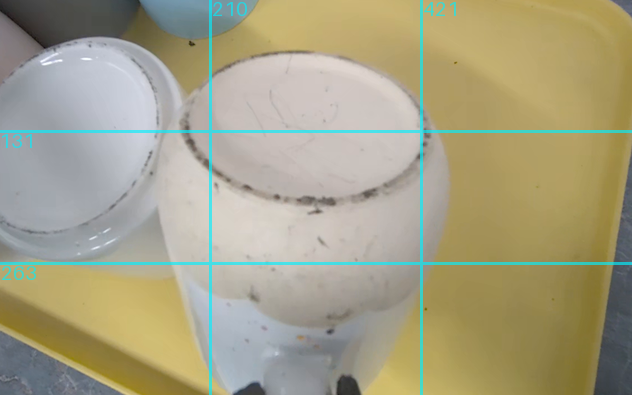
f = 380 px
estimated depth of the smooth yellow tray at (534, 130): 8.3in
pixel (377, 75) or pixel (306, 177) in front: pixel (306, 177)
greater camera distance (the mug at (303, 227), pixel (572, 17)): pixel (572, 17)
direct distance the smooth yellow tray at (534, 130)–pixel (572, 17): 2.8in
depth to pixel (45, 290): 7.8in
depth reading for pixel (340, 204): 3.3in
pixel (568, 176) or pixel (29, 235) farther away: pixel (568, 176)
